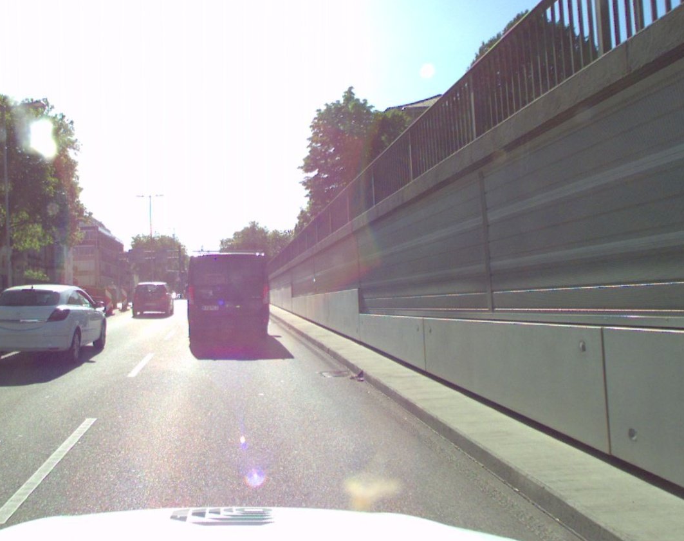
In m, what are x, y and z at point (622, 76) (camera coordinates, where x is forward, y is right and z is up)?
(4.52, 1.73, 1.24)

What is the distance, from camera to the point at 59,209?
176 ft

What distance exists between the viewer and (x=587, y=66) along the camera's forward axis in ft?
15.9

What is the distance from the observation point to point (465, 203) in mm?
7444

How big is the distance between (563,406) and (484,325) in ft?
5.08

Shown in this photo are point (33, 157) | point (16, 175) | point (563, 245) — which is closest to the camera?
point (563, 245)

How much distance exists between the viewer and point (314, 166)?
49305mm

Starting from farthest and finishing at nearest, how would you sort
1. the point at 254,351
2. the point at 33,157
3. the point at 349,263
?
the point at 33,157 > the point at 349,263 > the point at 254,351

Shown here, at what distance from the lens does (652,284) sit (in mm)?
4516

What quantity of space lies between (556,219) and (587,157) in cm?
63

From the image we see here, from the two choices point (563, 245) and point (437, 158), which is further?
point (437, 158)

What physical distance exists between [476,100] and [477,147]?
1.15 metres

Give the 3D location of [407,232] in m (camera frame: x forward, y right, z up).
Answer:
(9.59, 0.84, 0.55)

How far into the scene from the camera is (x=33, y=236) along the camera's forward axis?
61560 millimetres

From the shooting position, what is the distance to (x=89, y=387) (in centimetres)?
820

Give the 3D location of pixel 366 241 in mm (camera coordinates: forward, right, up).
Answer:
(12100, 324, 538)

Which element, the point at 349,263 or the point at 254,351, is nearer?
the point at 254,351

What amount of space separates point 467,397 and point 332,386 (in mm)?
2128

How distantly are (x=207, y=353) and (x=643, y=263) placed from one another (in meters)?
9.26

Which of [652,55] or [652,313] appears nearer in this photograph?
[652,55]

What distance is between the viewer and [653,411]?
4.42 metres

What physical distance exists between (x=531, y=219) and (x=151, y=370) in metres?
6.57

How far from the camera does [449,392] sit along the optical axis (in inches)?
299
